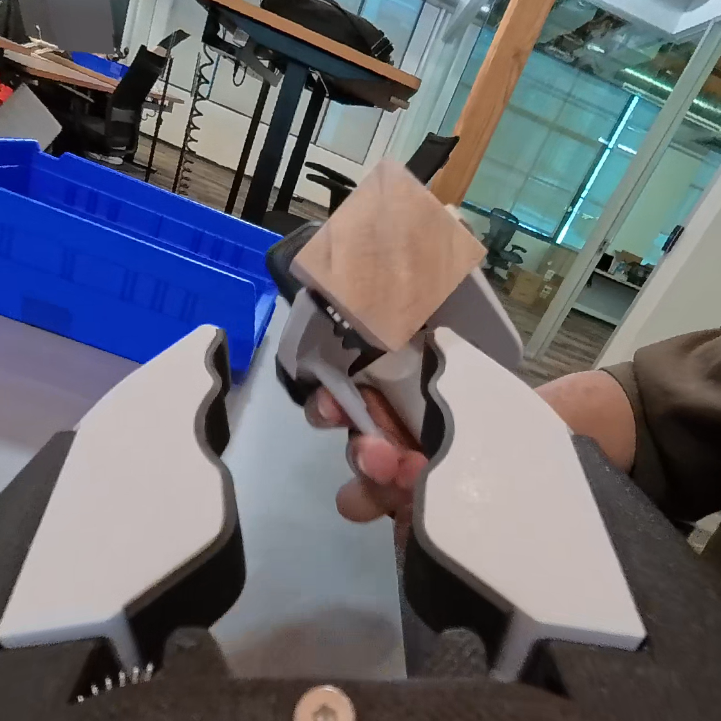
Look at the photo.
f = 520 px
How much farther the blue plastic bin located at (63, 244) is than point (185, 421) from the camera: 27cm.
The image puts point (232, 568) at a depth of 7cm.
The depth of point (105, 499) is 8cm.
